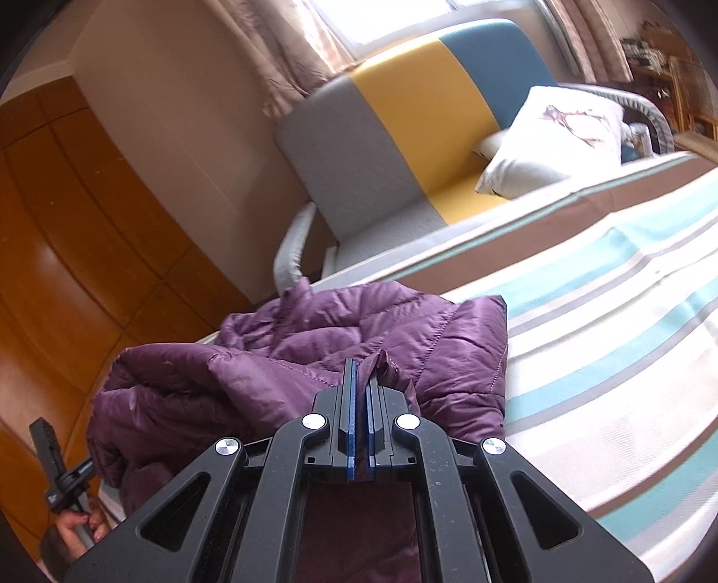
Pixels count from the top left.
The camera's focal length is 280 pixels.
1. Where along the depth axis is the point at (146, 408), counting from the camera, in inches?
5.0
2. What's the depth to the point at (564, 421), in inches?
4.9
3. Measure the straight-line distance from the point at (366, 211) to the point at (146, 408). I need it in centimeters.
93.1
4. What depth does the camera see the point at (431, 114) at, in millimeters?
761
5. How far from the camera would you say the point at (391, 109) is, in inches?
30.5
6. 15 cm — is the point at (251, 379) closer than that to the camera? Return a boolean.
true
